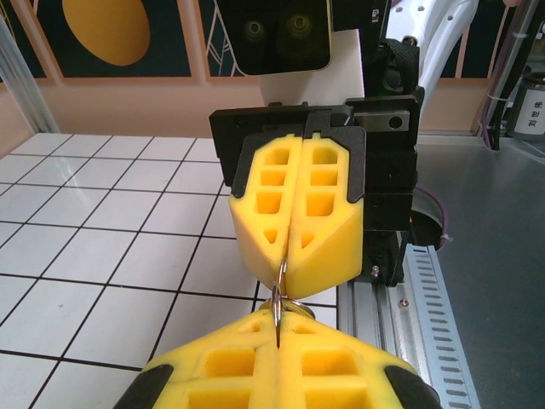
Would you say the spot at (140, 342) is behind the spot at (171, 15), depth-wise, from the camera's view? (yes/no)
No

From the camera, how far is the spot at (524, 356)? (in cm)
The depth is 34.4cm.

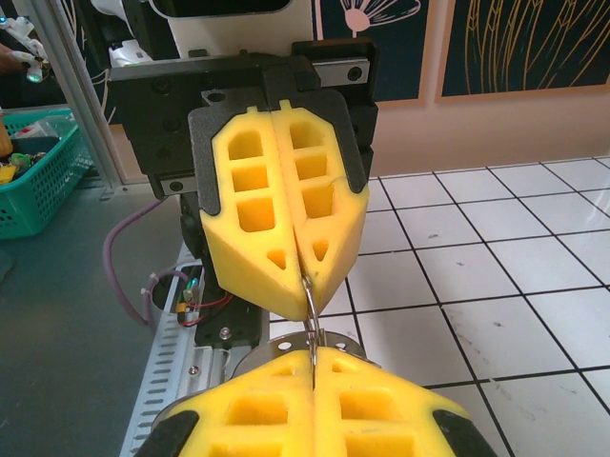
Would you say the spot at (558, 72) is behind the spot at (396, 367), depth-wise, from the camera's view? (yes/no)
Yes

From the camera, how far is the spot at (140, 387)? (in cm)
The depth is 37.4cm.

